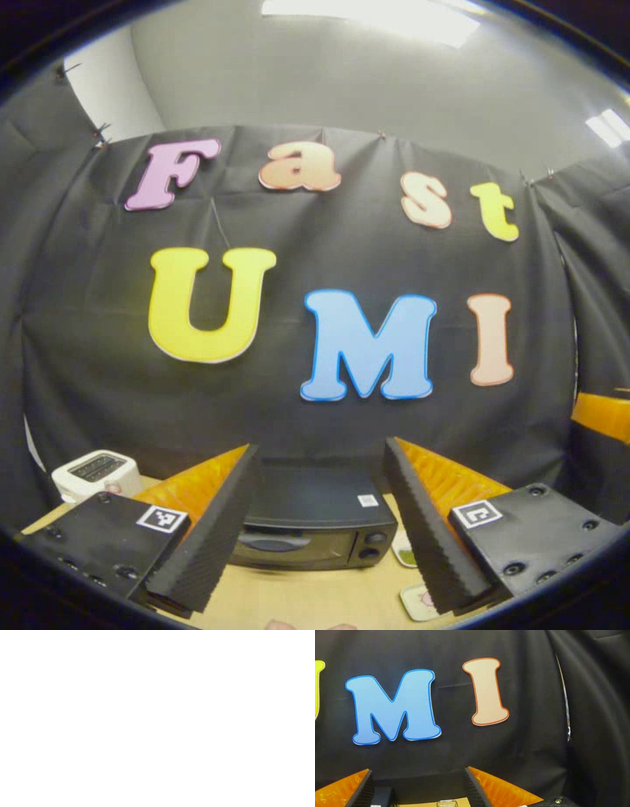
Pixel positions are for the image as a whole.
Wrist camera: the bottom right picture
Question: Can you see whether pixel x=521, y=720 or pixel x=442, y=727 is farther from the camera?
Answer: pixel x=521, y=720

Question: Can you see whether pixel x=526, y=764 or pixel x=319, y=686 is farther from the camera?
Answer: pixel x=526, y=764

Question: How far away from the viewer does pixel x=455, y=642 sit? (Unit: inches)
Answer: 26.1

Question: How far from the camera would you say pixel x=407, y=791 is? (Unit: inches)
Answer: 25.5

Question: Depth estimate for pixel x=432, y=717, please. (Unit: inches)
Answer: 25.3

Question: How far is it from pixel x=521, y=720 over to pixel x=432, y=717? (Unit: inches)
Answer: 15.6

